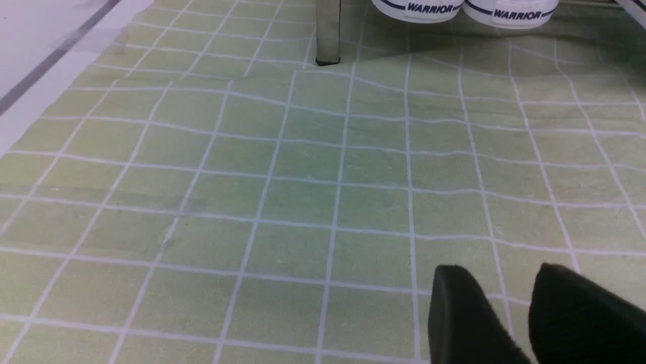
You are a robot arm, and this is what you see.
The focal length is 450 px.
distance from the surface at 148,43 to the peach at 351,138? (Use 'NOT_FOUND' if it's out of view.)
NOT_FOUND
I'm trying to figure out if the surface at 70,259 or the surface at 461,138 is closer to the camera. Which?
The surface at 70,259.
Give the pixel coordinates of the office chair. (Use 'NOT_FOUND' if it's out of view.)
NOT_FOUND
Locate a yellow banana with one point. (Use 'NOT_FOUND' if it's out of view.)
NOT_FOUND
